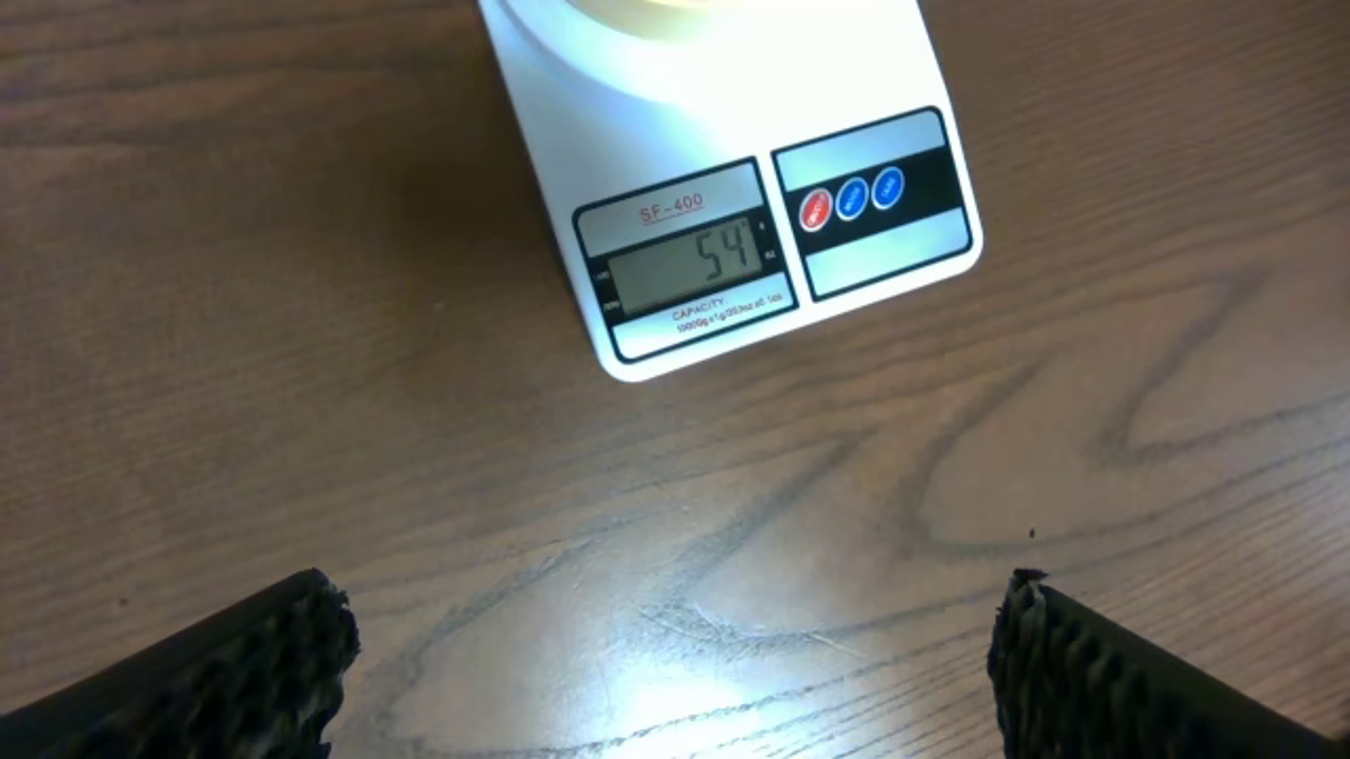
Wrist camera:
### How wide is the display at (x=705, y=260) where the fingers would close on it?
The display at (x=705, y=260): about 1.9 cm.

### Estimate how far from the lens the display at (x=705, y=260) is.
23.9 cm from the camera.

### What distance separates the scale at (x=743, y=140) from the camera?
About 23.7 cm from the camera.

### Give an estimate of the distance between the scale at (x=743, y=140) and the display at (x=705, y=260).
4.4 cm

